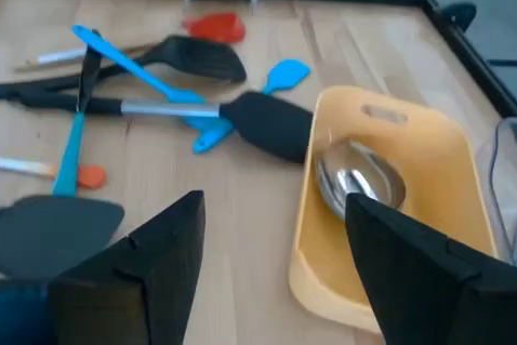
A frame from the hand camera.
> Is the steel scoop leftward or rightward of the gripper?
right
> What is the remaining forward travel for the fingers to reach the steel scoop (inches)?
7.7
